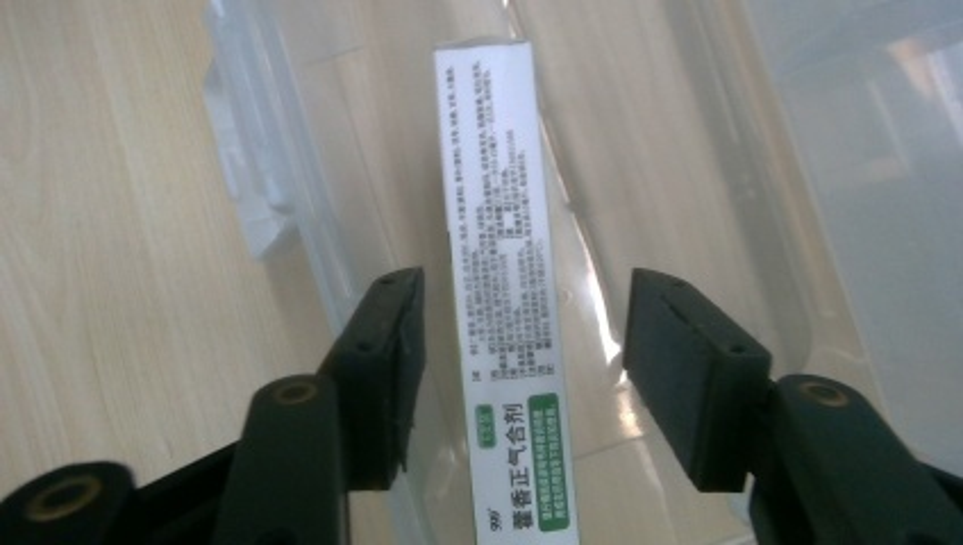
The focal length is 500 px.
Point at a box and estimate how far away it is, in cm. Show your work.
Pixel: (507, 296)
Edges: (454, 301), (553, 291)
Span in the image = sqrt((553 - 454)^2 + (301 - 291)^2) = 100 px
Physical span ≈ 2.7 cm
Depth = focal length * physical span / span in the image = 500 * 2.7 / 100 = 13.5 cm
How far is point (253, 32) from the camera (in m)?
0.13
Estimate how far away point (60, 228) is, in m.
0.23
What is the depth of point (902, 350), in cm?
23.6
